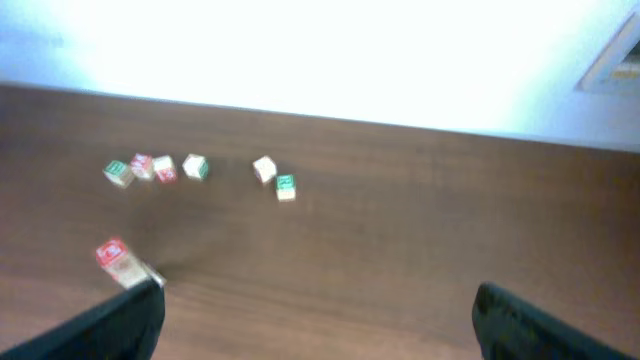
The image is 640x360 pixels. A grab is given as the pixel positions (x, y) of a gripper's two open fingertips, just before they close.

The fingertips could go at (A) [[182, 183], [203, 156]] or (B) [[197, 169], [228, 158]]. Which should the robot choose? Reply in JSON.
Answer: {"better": "A", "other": "finger_hits_object"}

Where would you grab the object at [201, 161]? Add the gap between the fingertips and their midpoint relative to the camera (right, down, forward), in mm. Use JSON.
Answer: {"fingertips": [[181, 175], [213, 163]], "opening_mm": 60, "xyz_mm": [-222, -17, 604]}

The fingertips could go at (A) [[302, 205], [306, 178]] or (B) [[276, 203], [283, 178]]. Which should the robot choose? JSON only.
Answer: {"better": "B", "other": "misses"}

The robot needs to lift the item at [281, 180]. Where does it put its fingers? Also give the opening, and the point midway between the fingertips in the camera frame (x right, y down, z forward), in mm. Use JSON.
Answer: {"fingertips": [[267, 189], [303, 193]], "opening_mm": 65, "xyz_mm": [-56, 22, 577]}

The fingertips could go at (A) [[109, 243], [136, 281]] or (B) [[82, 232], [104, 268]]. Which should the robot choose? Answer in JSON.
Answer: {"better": "A", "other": "finger_hits_object"}

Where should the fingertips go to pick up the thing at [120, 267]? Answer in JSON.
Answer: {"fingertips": [[101, 280], [138, 246]]}

